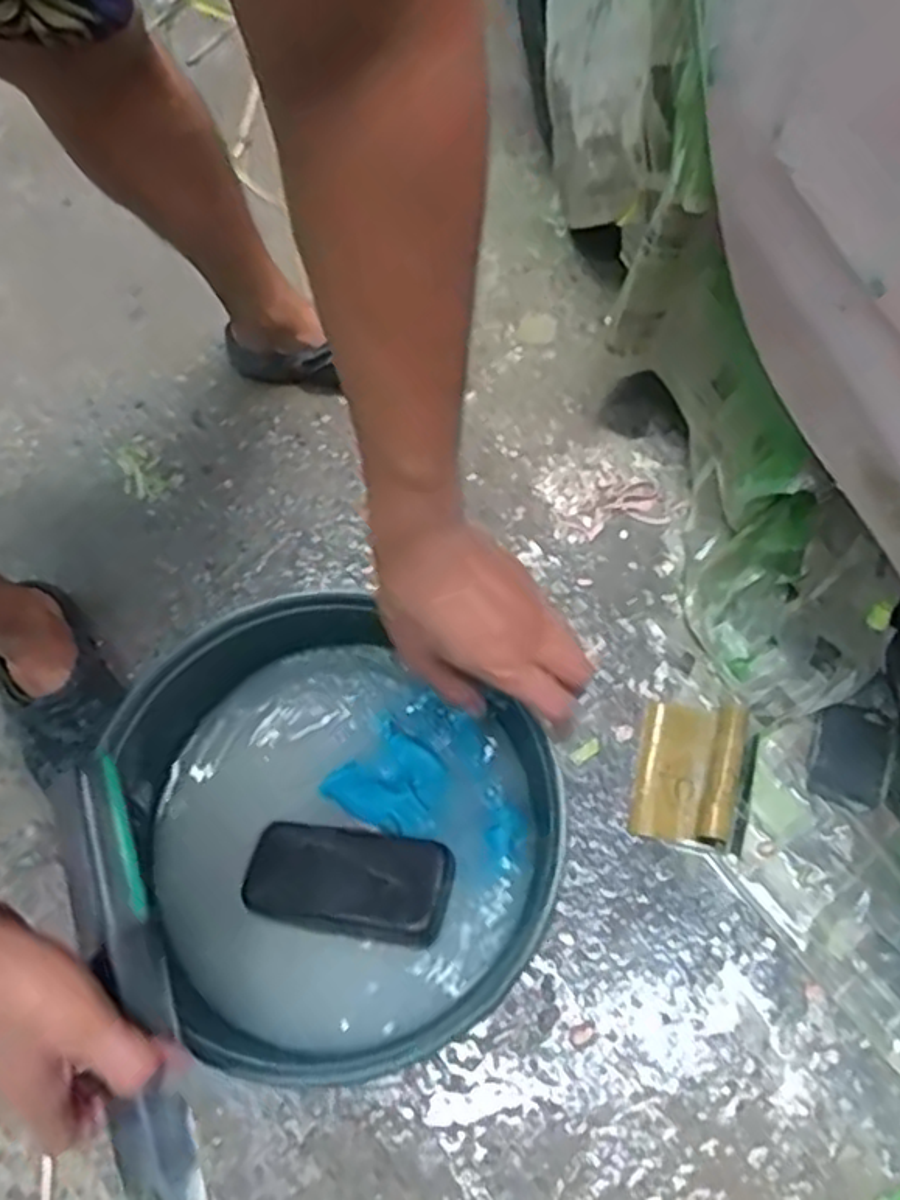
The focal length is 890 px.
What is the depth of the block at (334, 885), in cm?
61.2
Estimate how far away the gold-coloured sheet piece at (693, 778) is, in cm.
88.6
